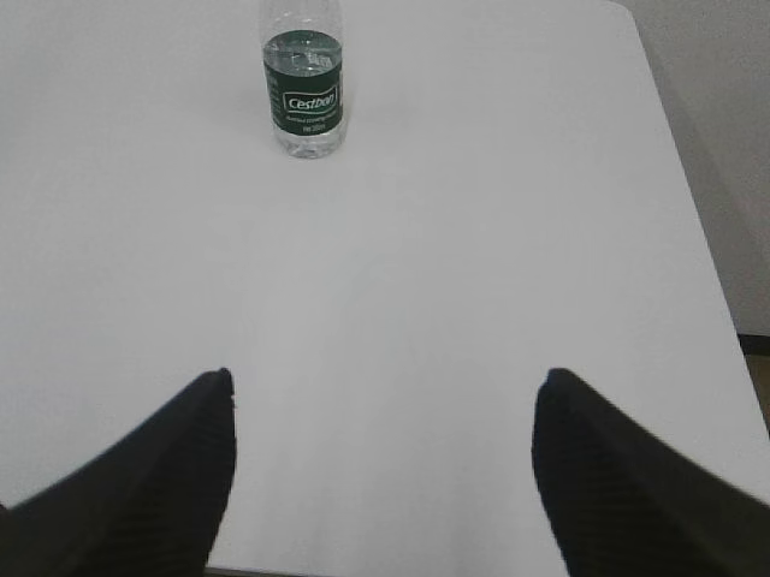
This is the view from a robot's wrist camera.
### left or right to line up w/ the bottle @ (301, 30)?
I'm going with left.

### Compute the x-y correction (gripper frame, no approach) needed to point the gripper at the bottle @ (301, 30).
Shift 4.8 cm left and 5.3 cm up.

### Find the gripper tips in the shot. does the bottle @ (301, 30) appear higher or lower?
In the shot, the bottle @ (301, 30) appears higher than the gripper tips.

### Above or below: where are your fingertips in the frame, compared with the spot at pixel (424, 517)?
The fingertips appear above the spot at pixel (424, 517) in the frame.

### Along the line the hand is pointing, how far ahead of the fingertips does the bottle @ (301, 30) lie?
The bottle @ (301, 30): 33.5 cm.

